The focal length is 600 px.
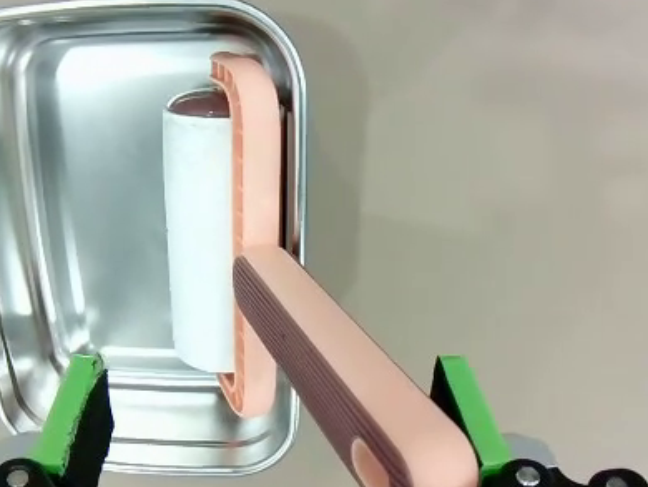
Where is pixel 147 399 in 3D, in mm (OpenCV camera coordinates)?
(-83, 75, 270)

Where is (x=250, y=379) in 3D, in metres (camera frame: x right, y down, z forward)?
(-0.027, 0.051, 0.218)

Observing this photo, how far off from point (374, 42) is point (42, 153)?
146 millimetres

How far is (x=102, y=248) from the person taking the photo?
0.25m

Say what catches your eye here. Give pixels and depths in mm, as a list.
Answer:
- pan [52,177]: 239 mm
- lint roller [191,226]: 206 mm

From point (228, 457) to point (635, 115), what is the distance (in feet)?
0.77

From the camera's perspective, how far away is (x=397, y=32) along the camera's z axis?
0.23m

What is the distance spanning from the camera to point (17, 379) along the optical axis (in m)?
0.23

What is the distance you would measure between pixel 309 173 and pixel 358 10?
0.07 m

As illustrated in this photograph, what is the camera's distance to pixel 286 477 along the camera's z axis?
1.018 ft

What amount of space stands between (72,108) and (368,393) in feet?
0.57

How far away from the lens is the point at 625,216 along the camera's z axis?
264 millimetres

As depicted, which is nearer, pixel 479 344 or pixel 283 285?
pixel 283 285

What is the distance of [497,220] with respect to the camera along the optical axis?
0.26 metres

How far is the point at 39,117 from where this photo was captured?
0.749ft

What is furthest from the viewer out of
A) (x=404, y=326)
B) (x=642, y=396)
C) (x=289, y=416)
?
(x=642, y=396)

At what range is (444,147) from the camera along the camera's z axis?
246 millimetres
